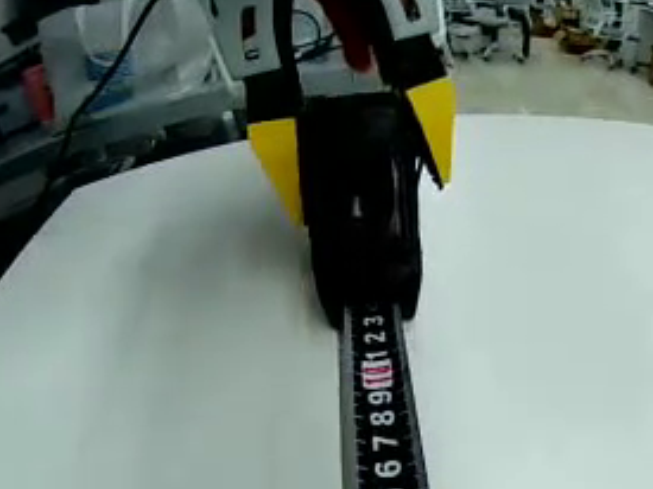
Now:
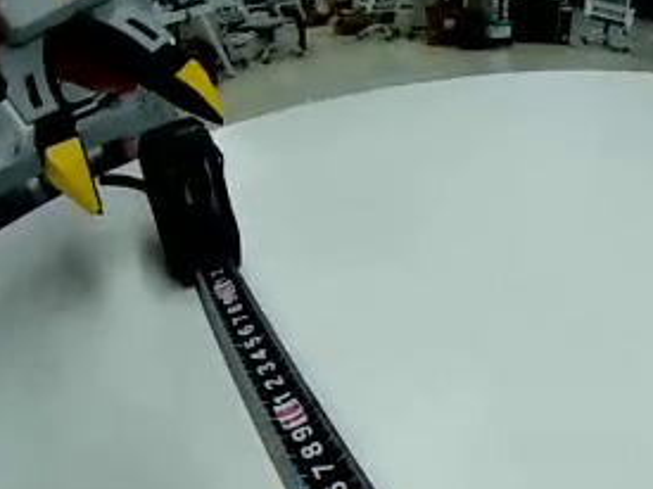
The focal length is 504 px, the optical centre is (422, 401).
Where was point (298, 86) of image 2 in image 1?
[514, 93]
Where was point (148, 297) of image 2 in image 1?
[283, 317]
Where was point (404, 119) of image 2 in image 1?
[648, 166]
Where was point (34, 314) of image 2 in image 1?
[143, 286]
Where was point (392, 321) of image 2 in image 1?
[607, 478]
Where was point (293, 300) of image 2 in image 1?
[476, 393]
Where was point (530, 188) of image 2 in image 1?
out of view
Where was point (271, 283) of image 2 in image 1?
[452, 355]
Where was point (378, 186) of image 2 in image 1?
[615, 249]
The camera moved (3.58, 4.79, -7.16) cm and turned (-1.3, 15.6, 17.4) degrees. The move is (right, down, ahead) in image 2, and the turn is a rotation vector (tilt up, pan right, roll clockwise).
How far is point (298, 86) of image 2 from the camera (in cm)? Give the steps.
In image 1: (514, 93)
Lens distortion: too large to triangulate
Depth ≈ 291.3 cm
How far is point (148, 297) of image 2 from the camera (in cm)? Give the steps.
In image 1: (283, 317)
Lens distortion: too large to triangulate
Depth ≈ 26.2 cm
